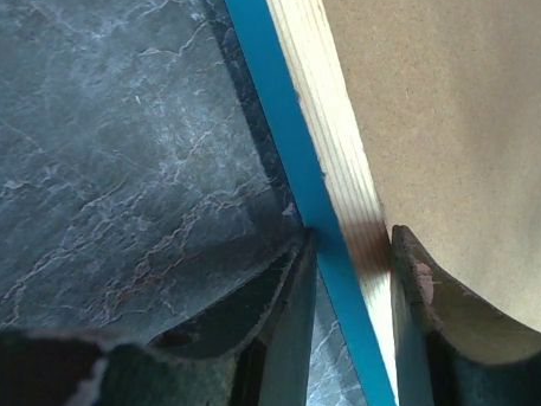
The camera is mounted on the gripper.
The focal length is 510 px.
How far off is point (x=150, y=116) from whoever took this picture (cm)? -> Around 12.6 cm.
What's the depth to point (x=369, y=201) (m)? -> Around 0.141 m.
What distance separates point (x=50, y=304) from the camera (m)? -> I'd estimate 0.124 m.
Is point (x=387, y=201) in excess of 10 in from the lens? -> no
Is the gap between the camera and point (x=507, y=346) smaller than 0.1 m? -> yes
